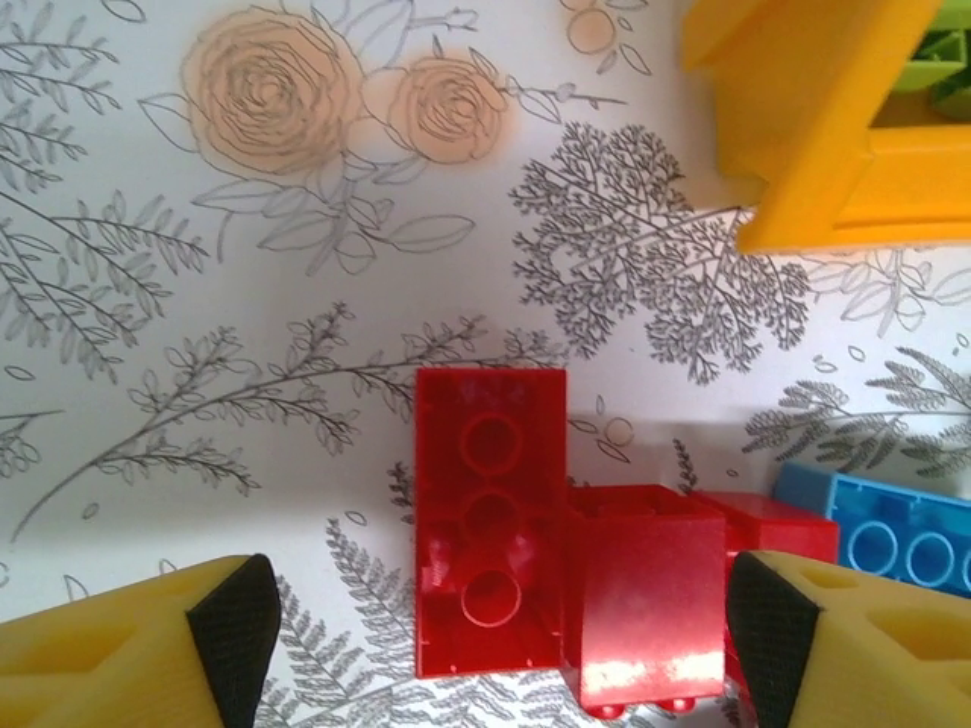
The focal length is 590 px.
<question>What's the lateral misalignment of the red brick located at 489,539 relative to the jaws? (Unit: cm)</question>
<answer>left by 0.2 cm</answer>
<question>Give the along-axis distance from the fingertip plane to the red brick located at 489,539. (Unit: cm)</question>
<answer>2.7 cm</answer>
